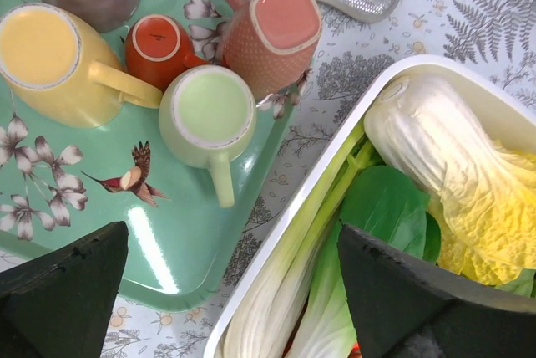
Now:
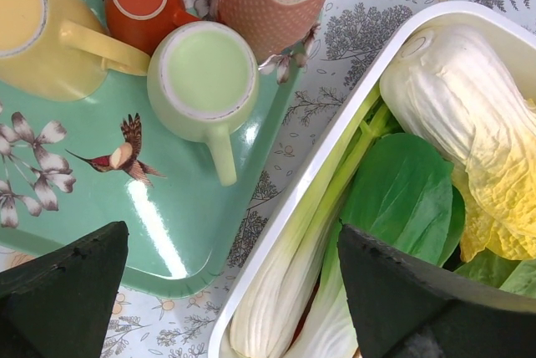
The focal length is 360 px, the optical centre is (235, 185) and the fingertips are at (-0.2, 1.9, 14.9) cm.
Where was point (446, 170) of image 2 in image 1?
[420, 199]
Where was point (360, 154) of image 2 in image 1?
[346, 184]
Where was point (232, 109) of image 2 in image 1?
[232, 140]
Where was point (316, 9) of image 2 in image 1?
[307, 57]
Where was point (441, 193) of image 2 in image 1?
[416, 220]
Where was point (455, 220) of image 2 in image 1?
[431, 245]
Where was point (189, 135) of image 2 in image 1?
[193, 161]
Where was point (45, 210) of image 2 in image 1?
[58, 225]
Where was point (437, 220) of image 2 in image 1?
[412, 244]
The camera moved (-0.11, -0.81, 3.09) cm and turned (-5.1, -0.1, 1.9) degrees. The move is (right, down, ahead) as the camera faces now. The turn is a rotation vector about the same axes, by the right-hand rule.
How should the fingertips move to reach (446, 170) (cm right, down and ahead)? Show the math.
In image 1: (420, 199)
Lens distortion: small
With the camera's turn undone = (420, 199) rotated by (5.1, 0.1, -1.9) degrees = (421, 161)
Shift in x = 421 - 446 = -25 px
Pixels from centre = 421 - 235 = 186 px
Depth = (focal length · move right - pixels from centre · move ahead) / shift = (360 · (-0.11) - 186 · 3.09) / (-25) = (-39.6 - 574.74) / (-25) = -614.34 / (-25) = 24.6 cm
Right of the camera = (x - centre x) · depth / focal length = (446 - 235) · 24.6 / 360 = 14.4 cm
Down from the camera = (y - centre y) · depth / focal length = (170 - 185) · 24.6 / 360 = -1.0 cm
Offset = (right, down, depth) - fingertips = (14.4, -1.0, 24.6) - (-0.2, 1.9, 14.9) = (14.6, -2.9, 9.7) cm
Between the fingers? no
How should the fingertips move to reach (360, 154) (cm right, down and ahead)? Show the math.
In image 1: (346, 184)
Lens distortion: small
With the camera's turn undone = (346, 184) rotated by (5.1, 0.1, -1.9) degrees = (347, 148)
Shift in x = 347 - 360 = -13 px
Pixels from centre = 347 - 235 = 112 px
Depth = (focal length · move right - pixels from centre · move ahead) / shift = (360 · (-0.11) - 112 · 3.09) / (-13) = (-39.6 - 346.08) / (-13) = -385.68 / (-13) = 29.7 cm
Right of the camera = (x - centre x) · depth / focal length = (360 - 235) · 29.7 / 360 = 10.3 cm
Down from the camera = (y - centre y) · depth / focal length = (154 - 185) · 29.7 / 360 = -2.6 cm
Offset = (right, down, depth) - fingertips = (10.3, -2.6, 29.7) - (-0.2, 1.9, 14.9) = (10.5, -4.5, 14.8) cm
Between the fingers? no
